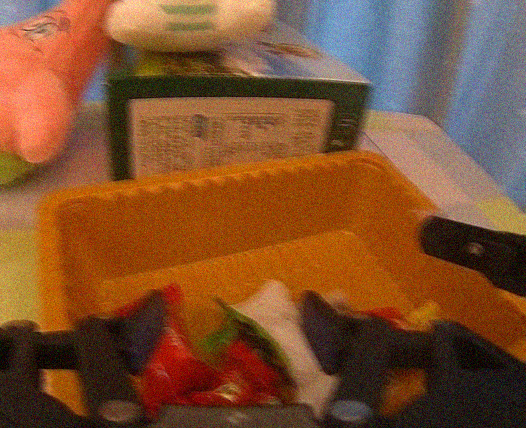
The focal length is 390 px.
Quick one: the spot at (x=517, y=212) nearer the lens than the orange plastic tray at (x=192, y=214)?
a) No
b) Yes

a) No

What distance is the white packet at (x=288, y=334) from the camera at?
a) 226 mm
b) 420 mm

a) 226 mm

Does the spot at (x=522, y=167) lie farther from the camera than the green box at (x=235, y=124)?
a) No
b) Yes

b) Yes

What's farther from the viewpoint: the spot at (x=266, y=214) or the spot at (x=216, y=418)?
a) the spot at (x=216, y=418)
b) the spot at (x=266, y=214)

b) the spot at (x=266, y=214)

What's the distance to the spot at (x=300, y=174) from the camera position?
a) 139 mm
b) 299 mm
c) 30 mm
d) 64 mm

b) 299 mm

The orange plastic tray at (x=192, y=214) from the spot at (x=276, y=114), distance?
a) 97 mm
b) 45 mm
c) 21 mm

a) 97 mm

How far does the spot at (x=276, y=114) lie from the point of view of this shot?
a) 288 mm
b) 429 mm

a) 288 mm

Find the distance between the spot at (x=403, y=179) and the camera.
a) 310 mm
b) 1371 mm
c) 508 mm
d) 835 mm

a) 310 mm

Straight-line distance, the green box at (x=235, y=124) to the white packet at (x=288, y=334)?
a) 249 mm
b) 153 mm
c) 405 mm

b) 153 mm

